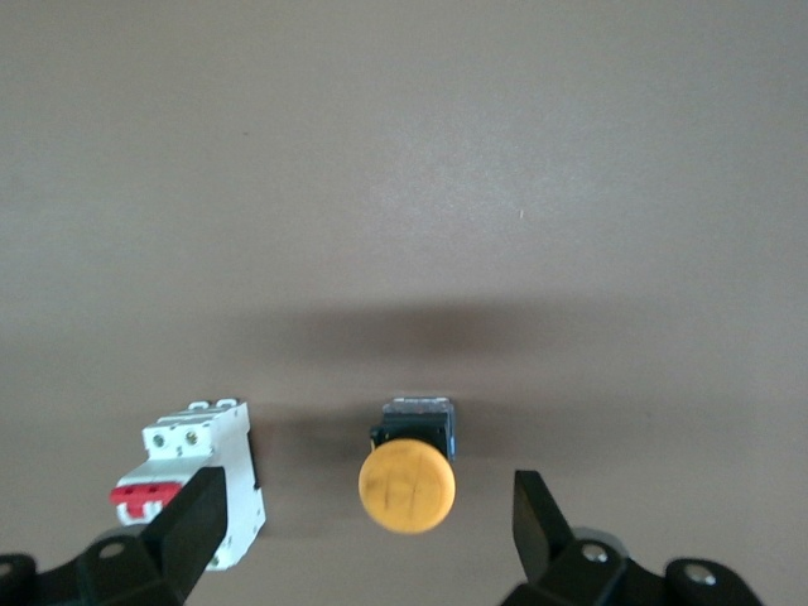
In a straight line, how far is the yellow button at x=405, y=476 from the fingertips? (in m) Answer in a sentence. Answer: Distance from the claw tips to the yellow button at x=405, y=476 is estimated at 0.033 metres.
